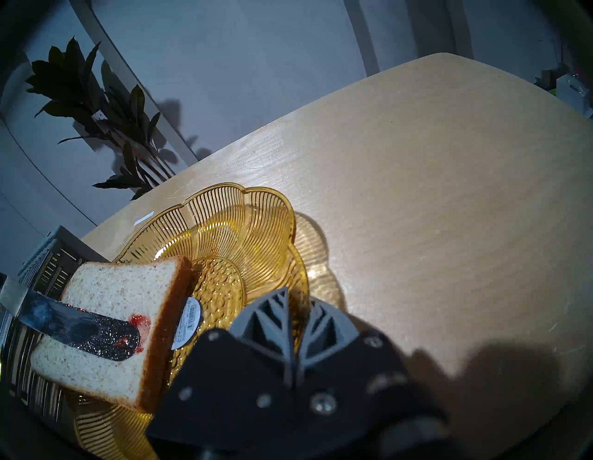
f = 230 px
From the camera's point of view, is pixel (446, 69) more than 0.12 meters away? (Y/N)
Y
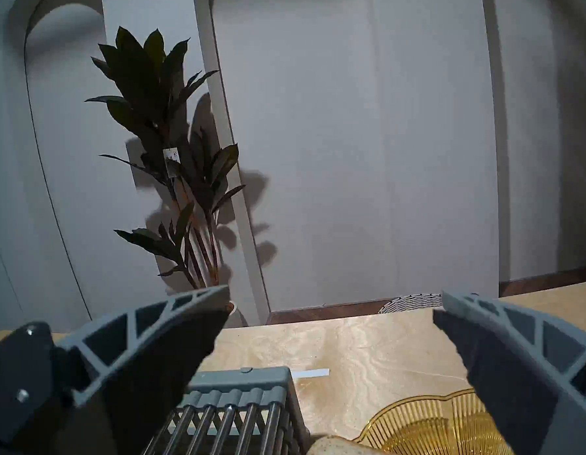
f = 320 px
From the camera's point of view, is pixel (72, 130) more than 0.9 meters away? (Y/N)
Y
